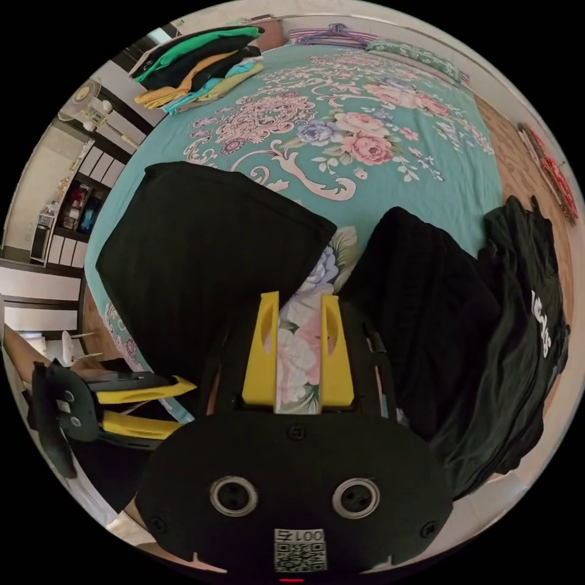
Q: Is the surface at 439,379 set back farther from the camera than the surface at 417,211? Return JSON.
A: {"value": false}
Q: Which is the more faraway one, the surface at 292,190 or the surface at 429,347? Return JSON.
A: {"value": "surface at 292,190"}
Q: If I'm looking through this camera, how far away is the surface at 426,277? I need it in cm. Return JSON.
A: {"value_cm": 15.3}
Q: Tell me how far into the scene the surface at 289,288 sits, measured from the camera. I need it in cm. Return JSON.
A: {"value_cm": 23.2}
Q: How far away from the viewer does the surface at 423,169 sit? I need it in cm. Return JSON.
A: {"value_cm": 21.1}
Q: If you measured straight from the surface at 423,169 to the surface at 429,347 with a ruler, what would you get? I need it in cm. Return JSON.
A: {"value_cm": 31.7}
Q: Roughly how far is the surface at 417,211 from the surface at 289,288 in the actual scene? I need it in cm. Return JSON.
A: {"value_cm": 24.4}
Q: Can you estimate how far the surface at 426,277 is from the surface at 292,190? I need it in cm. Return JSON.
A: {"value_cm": 23.0}
